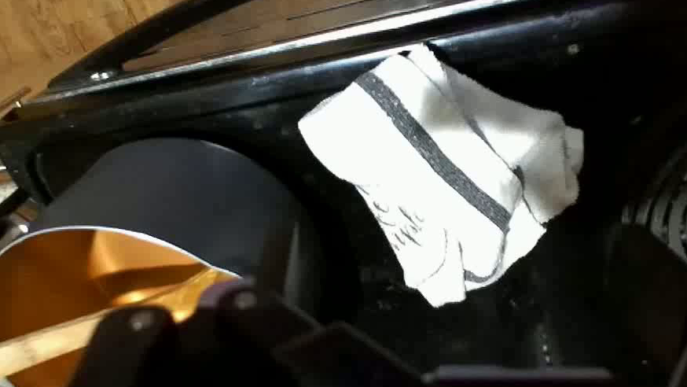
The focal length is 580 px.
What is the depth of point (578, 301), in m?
0.49
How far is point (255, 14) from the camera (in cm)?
52.1
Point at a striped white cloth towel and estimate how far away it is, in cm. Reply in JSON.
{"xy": [459, 160], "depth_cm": 36.3}
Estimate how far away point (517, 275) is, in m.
0.49
